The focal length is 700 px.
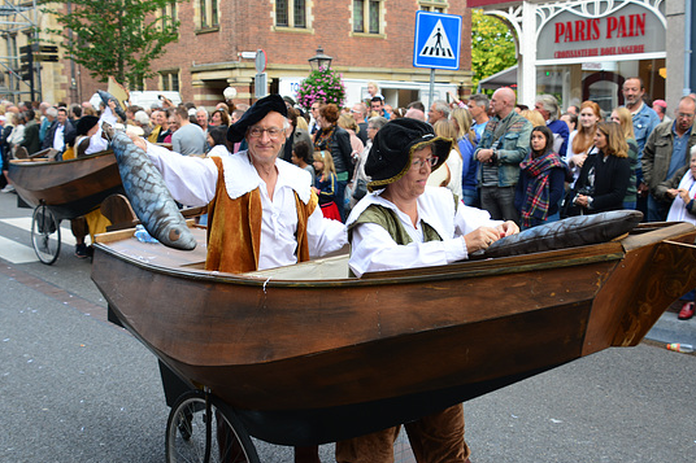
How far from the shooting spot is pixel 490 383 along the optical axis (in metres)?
2.28

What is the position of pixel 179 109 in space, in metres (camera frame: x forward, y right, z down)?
(10.29, -2.48, -1.80)

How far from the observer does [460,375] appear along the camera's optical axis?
7.32 ft

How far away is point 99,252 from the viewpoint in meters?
3.73

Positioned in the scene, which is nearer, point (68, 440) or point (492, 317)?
point (492, 317)

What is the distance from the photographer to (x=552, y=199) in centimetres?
706

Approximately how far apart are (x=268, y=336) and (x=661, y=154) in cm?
613

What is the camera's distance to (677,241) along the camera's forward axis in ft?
6.80

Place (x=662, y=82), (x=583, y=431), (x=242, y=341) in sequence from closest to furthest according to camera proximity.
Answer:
(x=242, y=341) → (x=583, y=431) → (x=662, y=82)

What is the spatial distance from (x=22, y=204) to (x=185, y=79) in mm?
16530

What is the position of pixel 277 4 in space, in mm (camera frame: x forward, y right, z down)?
(23533, -2403, -7722)

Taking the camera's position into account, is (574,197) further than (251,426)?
Yes

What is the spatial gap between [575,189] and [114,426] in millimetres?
5001

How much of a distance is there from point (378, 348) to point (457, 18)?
22.7 ft

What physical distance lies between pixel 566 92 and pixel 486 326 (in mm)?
13279

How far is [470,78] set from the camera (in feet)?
94.9

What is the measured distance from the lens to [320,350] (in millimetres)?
2283

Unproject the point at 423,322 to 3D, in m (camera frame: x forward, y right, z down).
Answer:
(2.13, 0.23, 0.28)

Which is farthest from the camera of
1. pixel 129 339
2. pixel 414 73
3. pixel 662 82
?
pixel 414 73

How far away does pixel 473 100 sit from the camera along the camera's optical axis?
8.54 meters

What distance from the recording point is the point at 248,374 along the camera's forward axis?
2.50 meters

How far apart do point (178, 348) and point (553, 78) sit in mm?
13155
